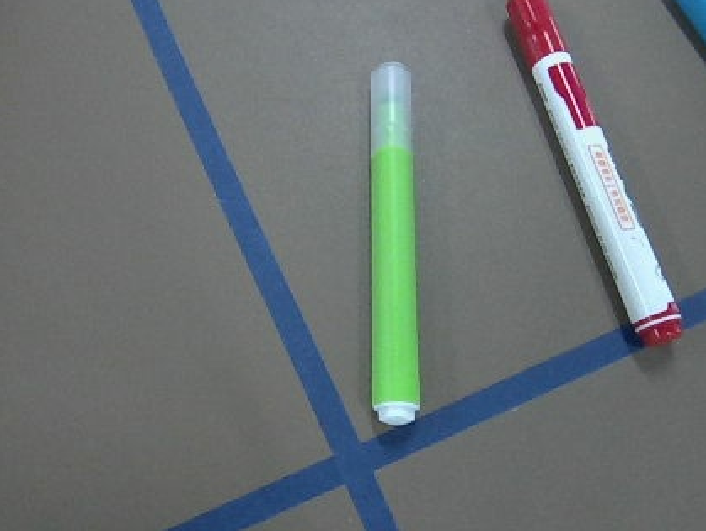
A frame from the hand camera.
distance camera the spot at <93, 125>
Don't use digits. Three hundred millimetres
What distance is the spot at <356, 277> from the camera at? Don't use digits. Two hundred eighty-one millimetres
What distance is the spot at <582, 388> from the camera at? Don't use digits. Two hundred sixty-seven millimetres
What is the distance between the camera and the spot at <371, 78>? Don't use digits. Three hundred one millimetres
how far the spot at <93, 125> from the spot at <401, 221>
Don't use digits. One hundred twenty-five millimetres
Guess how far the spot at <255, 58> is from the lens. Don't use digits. Three hundred ten millimetres
